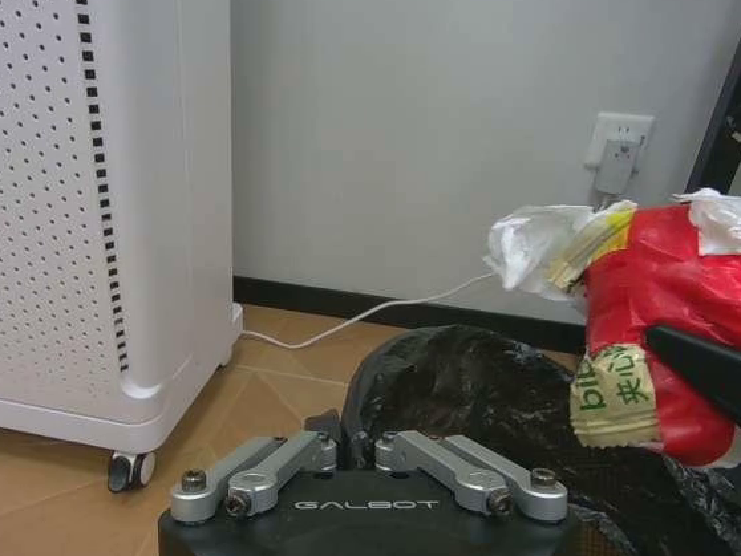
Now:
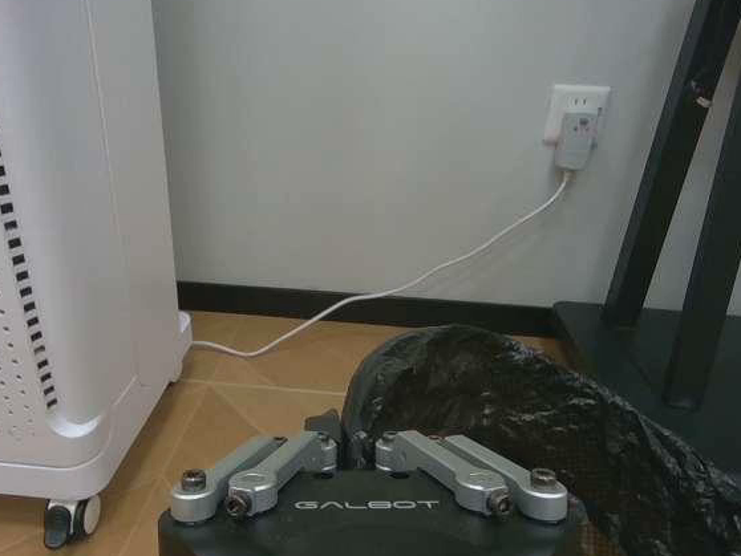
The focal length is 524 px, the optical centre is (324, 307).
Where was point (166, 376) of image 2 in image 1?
[217, 359]
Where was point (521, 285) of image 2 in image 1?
[555, 302]
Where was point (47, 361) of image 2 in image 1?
[123, 332]
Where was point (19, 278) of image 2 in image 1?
[108, 261]
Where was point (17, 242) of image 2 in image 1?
[110, 231]
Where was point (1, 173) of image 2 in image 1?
[103, 175]
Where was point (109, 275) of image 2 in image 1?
[178, 264]
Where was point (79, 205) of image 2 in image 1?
[159, 203]
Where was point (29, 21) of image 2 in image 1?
[136, 56]
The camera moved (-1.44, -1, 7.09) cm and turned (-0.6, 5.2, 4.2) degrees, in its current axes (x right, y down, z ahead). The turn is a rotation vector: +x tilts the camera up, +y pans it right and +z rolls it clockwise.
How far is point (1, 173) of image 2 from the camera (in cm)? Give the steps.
Same point in image 1: (103, 175)
Lens distortion: small
Corrected for the turn = (103, 175) rotated by (0.6, -5.2, -4.2) degrees = (34, 182)
Shift in x = 34 − 1 = 33 px
Pixels from centre = 34 − 324 = -290 px
Depth = (focal length × move right − pixels from centre × move ahead) ÷ shift = (524 × (-1.44) − (-290) × 7.09) ÷ 33 = (-754.56 − (-2056.1)) ÷ 33 = 1301.54 ÷ 33 = 39.4 cm
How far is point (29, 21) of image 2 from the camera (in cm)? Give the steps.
Same point in image 1: (136, 56)
Lens distortion: small
Corrected for the turn = (136, 56) rotated by (0.6, -5.2, -4.2) degrees = (60, 56)
Shift in y = 56 − 21 = 35 px
Pixels from centre = 56 − 307 = -251 px
Depth = (focal length × move down − pixels from centre × move ahead) ÷ shift = (524 × (-1) − (-251) × 7.09) ÷ 35 = (-524 − (-1779.59)) ÷ 35 = 1255.59 ÷ 35 = 35.9 cm
